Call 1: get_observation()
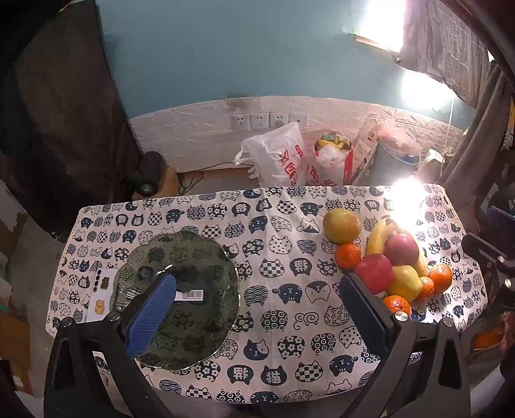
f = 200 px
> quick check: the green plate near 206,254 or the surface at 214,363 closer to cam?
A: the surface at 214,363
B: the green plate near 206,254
A
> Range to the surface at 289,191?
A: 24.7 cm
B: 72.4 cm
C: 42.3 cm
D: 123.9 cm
C
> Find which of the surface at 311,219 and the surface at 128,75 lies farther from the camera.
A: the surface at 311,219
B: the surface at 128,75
B
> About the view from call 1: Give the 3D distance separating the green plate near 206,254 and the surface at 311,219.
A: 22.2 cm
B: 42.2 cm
A
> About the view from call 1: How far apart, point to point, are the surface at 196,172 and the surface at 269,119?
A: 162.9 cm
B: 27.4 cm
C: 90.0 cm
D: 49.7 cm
D
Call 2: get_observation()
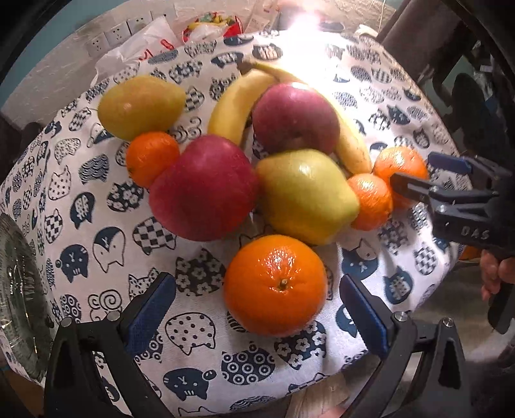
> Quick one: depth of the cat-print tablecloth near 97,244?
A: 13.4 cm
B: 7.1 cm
A
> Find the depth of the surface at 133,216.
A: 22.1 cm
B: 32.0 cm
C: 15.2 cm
C
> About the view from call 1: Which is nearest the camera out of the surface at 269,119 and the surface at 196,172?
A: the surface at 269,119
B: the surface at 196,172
A
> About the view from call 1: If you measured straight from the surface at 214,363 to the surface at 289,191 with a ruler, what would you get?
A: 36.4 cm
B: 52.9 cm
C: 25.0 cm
A
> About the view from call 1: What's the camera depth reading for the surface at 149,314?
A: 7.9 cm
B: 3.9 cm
A
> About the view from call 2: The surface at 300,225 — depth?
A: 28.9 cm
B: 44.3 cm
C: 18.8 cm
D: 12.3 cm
D
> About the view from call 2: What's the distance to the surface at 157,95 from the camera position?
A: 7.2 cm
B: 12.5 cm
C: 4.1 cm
B
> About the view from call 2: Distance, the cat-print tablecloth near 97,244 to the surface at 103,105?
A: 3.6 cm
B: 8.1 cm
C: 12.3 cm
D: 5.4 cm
C
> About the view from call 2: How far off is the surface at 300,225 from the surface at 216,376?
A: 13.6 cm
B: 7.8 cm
A
